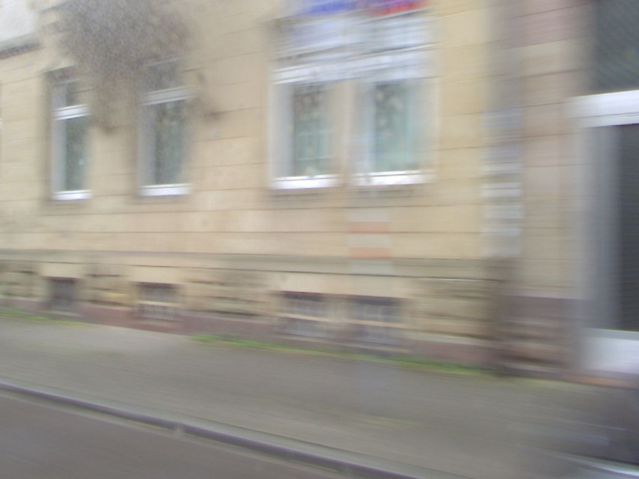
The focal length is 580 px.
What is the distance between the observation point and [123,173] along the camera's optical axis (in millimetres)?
8362

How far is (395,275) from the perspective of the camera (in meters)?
6.45

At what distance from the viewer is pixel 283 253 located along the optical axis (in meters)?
7.10

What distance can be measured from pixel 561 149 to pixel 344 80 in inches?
98.7

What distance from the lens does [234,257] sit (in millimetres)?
7382

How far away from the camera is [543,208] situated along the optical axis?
19.0 feet

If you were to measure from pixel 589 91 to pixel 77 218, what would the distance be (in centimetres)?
713

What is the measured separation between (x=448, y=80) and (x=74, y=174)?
21.8 ft

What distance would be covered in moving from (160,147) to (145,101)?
73cm

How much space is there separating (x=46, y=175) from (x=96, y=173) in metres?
1.26

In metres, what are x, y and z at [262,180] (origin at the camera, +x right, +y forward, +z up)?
(-0.73, 7.25, 0.72)

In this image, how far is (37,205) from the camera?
363 inches

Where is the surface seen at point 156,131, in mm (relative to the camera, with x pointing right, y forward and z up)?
(-2555, 8806, 1631)

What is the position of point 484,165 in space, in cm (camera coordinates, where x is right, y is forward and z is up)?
(166, 606, 73)

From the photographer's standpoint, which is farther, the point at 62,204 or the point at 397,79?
the point at 62,204

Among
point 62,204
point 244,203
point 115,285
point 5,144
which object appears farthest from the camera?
point 5,144

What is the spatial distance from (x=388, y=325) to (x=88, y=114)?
5199 millimetres

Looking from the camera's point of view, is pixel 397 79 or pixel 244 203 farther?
pixel 244 203

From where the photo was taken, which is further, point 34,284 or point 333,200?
point 34,284

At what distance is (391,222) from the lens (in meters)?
6.50

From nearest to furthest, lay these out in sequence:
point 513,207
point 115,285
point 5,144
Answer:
point 513,207, point 115,285, point 5,144

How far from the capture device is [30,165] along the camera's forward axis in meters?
9.32

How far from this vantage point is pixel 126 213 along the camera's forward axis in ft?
27.2
